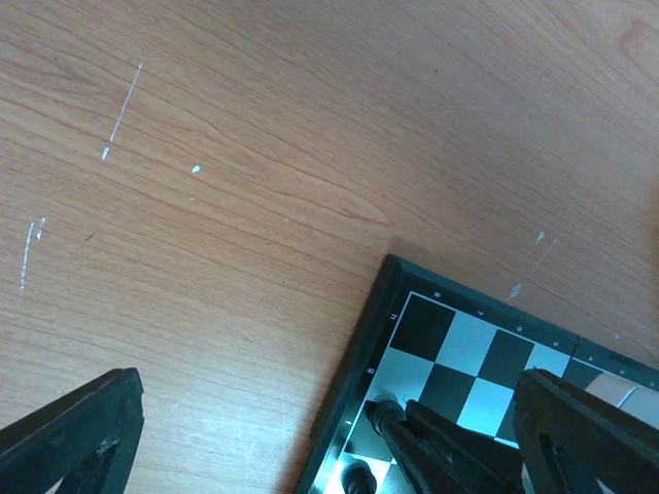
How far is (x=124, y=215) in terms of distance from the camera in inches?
7.42

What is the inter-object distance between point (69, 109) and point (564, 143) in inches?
10.87

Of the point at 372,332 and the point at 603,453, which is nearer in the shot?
the point at 603,453

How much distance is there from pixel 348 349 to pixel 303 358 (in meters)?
0.026

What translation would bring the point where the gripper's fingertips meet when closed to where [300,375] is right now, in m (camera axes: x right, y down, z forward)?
(-0.015, 0.036, 0.129)

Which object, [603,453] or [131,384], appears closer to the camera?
[603,453]

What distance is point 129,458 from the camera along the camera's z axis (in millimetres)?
89

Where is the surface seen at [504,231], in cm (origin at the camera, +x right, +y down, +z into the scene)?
(11.1, -1.1, 24.9)

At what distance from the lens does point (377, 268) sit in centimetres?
22.9

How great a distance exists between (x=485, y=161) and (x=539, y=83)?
59 millimetres

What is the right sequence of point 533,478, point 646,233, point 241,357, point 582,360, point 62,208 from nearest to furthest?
point 533,478 → point 62,208 → point 241,357 → point 582,360 → point 646,233

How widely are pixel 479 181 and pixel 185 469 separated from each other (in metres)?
0.231

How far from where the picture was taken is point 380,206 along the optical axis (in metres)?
0.224

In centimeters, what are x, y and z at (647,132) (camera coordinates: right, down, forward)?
(21.8, -7.9, 27.1)

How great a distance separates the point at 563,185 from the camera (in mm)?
257

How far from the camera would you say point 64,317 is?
187 millimetres

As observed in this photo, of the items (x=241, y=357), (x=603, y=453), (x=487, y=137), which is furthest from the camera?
(x=487, y=137)

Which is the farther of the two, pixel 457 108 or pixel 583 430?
pixel 457 108

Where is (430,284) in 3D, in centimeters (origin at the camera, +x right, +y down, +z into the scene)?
(5.8, 1.9, 22.1)

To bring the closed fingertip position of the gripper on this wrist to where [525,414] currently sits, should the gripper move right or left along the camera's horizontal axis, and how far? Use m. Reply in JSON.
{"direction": "right", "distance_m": 0.044}

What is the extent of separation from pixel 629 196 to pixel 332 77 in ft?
0.730

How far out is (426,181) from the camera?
23.0 centimetres

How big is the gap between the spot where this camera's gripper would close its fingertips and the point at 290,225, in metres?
0.127

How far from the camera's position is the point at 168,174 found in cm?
19.2

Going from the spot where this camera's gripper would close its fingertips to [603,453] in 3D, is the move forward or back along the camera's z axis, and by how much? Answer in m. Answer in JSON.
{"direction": "back", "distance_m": 0.031}

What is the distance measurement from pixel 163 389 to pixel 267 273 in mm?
79

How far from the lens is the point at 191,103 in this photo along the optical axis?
19.0 centimetres
